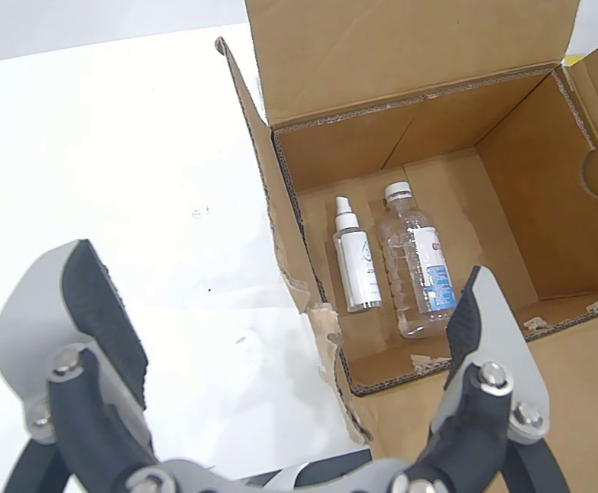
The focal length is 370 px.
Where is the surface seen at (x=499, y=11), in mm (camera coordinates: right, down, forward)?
(173, -203, 310)

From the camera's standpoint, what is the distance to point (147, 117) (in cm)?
48.5

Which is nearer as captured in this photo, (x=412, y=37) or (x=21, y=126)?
(x=412, y=37)

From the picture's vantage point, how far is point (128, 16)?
1232 mm

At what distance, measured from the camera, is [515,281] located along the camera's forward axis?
1.533ft

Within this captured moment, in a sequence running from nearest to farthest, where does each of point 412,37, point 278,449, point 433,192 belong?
point 412,37
point 278,449
point 433,192

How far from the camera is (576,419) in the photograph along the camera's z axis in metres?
0.25

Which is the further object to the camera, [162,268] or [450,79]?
[162,268]

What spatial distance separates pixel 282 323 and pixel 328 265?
9.0 cm

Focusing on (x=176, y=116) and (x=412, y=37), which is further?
(x=176, y=116)

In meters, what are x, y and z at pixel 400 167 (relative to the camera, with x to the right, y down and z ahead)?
(0.135, -0.105, 0.489)

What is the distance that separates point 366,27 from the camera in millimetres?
290

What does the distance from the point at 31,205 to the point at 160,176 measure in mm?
166

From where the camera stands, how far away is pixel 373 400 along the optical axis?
0.27 meters

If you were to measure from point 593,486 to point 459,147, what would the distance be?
394mm

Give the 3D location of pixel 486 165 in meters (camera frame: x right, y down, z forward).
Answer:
(0.253, -0.109, 0.495)

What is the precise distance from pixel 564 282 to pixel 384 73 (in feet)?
1.04

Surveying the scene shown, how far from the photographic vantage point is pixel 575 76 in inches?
13.98

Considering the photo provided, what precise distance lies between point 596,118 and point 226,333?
0.44 m

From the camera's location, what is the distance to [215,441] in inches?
15.81

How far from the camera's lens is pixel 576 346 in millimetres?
287

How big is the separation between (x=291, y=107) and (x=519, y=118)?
0.926 feet

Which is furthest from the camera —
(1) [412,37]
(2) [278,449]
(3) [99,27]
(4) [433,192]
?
(3) [99,27]
